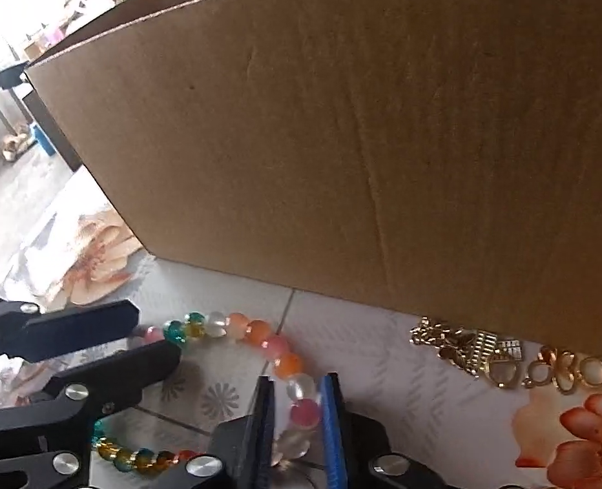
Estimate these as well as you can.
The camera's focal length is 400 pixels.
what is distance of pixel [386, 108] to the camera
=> About 0.08 m from the camera.
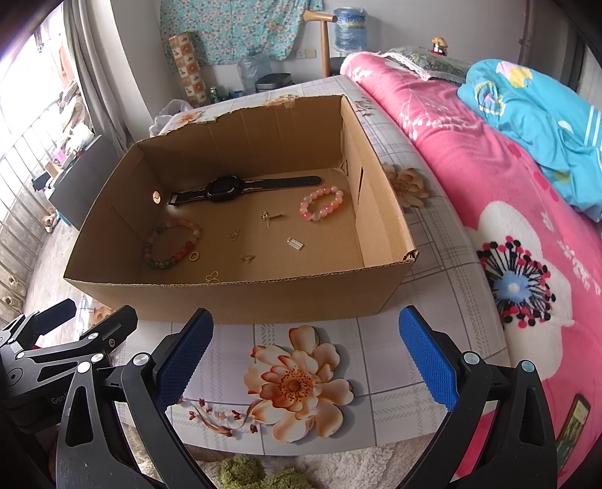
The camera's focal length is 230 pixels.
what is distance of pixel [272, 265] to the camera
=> About 0.24 m from the camera.
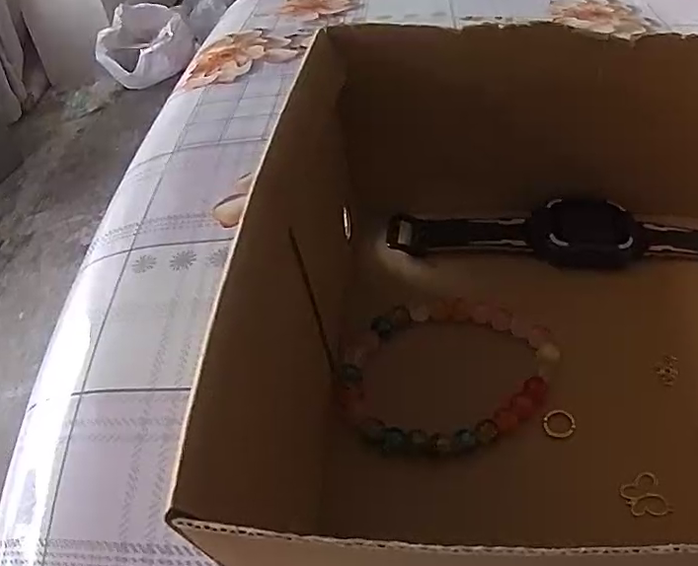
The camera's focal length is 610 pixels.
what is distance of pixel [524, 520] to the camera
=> About 0.20 m from the camera.
